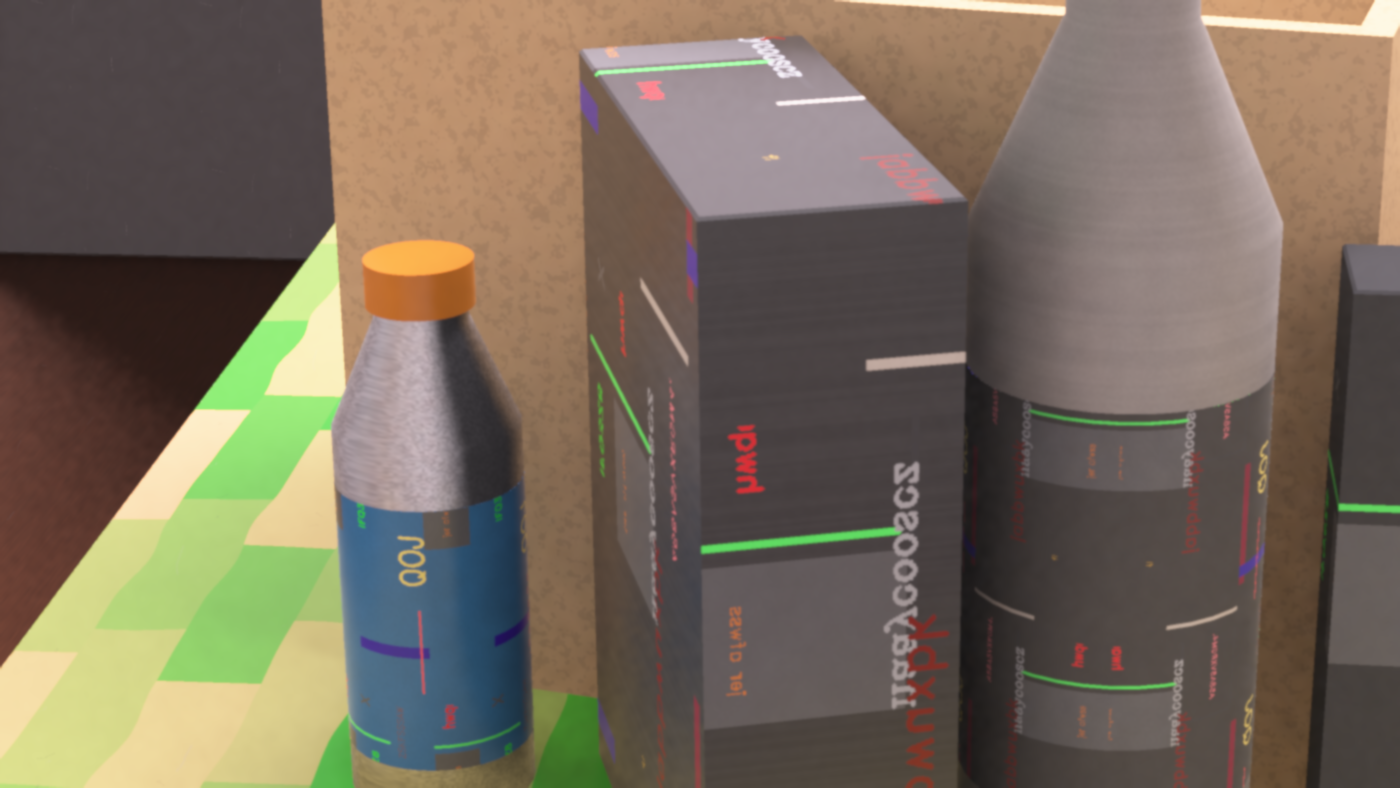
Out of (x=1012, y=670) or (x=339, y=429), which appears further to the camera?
(x=339, y=429)

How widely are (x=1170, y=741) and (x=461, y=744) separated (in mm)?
203

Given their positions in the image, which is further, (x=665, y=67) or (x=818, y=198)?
(x=665, y=67)

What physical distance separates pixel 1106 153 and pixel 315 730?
32.3cm

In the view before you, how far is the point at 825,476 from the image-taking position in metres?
0.66

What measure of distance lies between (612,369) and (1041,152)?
13.9 centimetres

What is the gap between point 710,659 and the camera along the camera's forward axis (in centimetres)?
67.3

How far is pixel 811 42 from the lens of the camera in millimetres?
792

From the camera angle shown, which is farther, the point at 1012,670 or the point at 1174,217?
the point at 1012,670

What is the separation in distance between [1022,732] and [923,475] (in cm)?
9.4

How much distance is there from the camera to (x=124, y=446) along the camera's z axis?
9.368ft

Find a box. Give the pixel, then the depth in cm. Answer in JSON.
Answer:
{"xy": [770, 424], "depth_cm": 65.6}

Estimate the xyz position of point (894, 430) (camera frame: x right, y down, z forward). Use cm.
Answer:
(4.4, 0.8, 66.3)

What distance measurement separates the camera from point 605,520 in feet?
2.63

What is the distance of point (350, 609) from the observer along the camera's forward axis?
0.81 meters

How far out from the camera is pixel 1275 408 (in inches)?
30.86

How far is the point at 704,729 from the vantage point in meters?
0.68

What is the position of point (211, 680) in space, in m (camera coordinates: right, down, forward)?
(-0.151, 0.088, 0.901)
